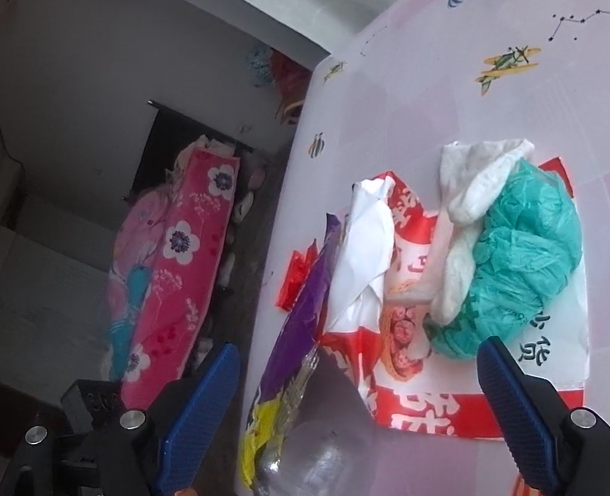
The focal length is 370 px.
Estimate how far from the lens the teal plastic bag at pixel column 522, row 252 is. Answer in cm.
15.2 centimetres
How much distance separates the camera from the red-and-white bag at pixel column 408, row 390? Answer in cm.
23.1 centimetres
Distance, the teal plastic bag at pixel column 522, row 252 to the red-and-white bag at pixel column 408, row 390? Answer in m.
0.128 metres
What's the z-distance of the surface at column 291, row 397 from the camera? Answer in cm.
16.3 centimetres
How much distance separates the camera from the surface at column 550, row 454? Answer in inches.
2.3 inches
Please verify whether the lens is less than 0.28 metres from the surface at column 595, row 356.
Yes
